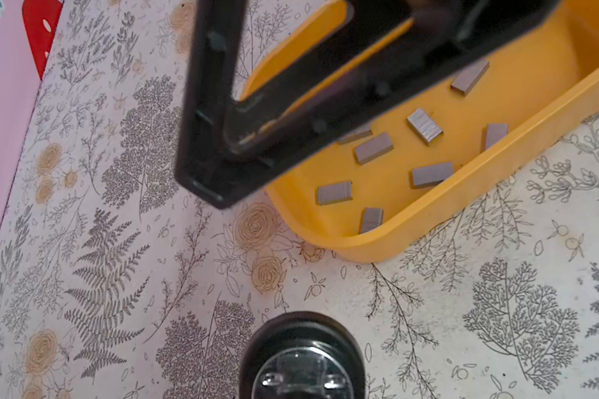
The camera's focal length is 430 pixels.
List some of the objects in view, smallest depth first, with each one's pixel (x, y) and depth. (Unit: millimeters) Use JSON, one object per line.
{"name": "small gray block", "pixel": [428, 176], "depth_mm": 296}
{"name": "small gray block", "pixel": [328, 194], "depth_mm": 322}

